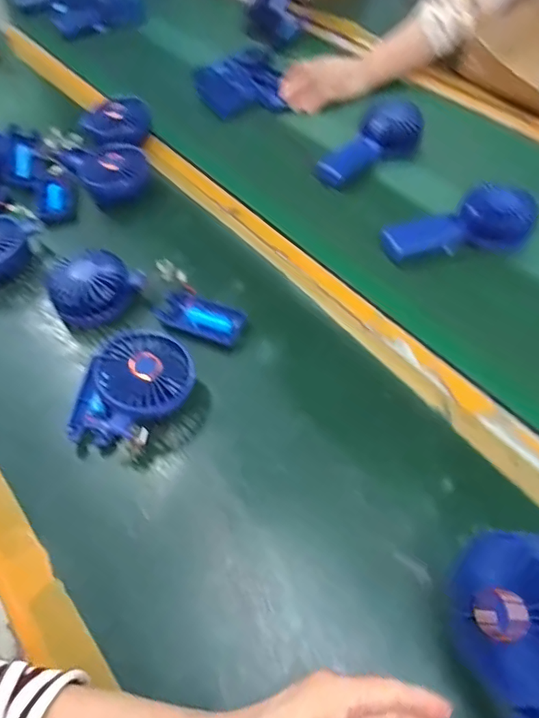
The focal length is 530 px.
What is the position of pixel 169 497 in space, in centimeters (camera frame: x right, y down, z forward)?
(-8.9, 12.3, 46.7)

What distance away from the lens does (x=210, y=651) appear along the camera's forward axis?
0.39 metres

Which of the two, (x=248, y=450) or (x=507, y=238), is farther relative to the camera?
(x=507, y=238)

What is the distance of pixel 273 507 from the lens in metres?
0.46

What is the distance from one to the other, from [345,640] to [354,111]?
0.79 meters

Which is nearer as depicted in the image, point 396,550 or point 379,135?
point 396,550

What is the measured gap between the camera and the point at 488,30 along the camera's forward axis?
0.96 meters

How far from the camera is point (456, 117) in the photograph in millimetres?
900

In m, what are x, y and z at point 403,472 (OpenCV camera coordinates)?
(0.118, 0.100, 0.464)

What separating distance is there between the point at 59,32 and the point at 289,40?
1.569ft

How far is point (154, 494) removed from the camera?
0.47 meters

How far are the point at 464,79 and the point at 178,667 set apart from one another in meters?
0.93

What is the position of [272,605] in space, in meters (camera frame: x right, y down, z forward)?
(0.002, 0.190, 0.404)

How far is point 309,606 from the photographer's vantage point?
40.2 centimetres

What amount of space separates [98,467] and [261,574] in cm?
17.9

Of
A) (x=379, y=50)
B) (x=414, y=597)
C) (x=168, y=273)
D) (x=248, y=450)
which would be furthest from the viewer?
(x=379, y=50)

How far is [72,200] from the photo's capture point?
701 millimetres

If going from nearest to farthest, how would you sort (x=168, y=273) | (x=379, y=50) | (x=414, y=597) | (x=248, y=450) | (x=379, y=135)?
1. (x=414, y=597)
2. (x=248, y=450)
3. (x=168, y=273)
4. (x=379, y=135)
5. (x=379, y=50)

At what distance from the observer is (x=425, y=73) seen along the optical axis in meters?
0.88

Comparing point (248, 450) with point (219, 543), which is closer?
point (219, 543)

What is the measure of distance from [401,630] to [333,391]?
21.3 centimetres

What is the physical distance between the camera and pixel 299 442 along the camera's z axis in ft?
1.61

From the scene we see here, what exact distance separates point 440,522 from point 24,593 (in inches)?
13.35
